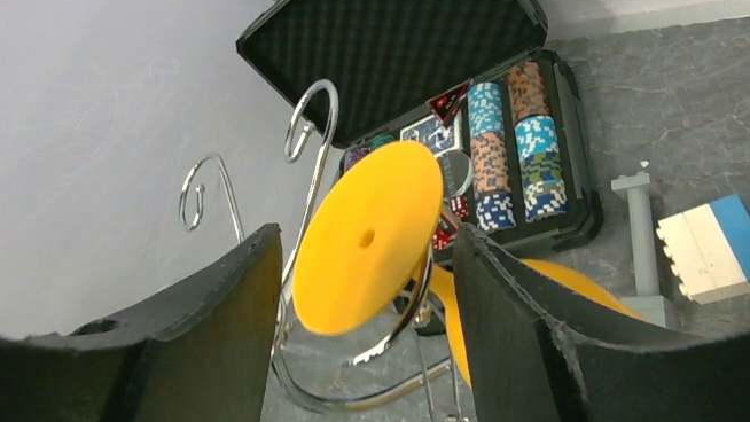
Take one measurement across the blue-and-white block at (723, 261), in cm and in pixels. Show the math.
Physical size ≈ 6.7 cm
Edge pixels: (701, 207), (737, 295)
Size in the image = √((737 - 701)² + (295 - 207)²) = 95 px
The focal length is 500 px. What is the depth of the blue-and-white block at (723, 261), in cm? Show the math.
Depth = focal length · physical size / size in the image = 500 · 6.7 / 95 = 35.3 cm
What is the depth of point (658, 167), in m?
0.45
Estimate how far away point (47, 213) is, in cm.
62.3
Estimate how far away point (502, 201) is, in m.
0.48
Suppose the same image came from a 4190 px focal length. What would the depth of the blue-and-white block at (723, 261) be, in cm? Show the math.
Depth = focal length · physical size / size in the image = 4190 · 6.7 / 95 = 295.5 cm
